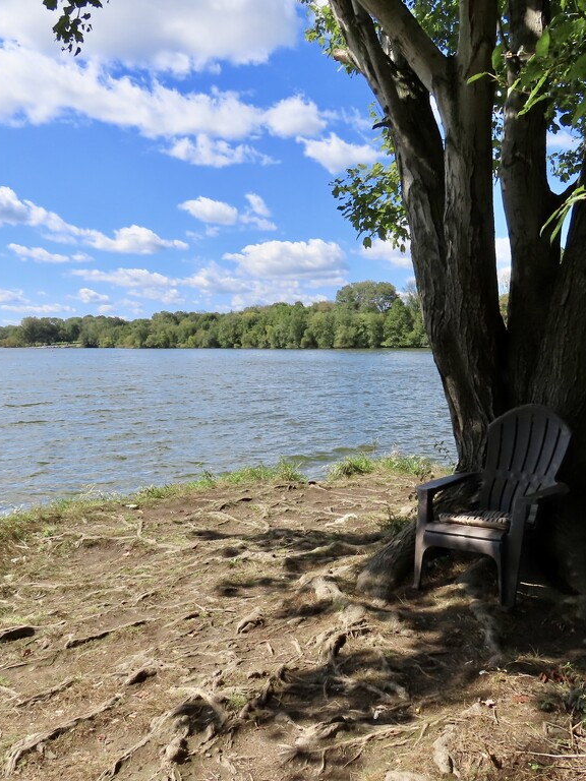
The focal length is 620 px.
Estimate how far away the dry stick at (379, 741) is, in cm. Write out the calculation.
Endpoints: (333, 761), (417, 728)
True size ≈ 37.5 cm
Apparent size = √((417 - 333)² + (761 - 728)²) = 90 px
Distance from the camera = focal length · true size / apparent size = 620 · 37.5 / 90 = 258.3 cm
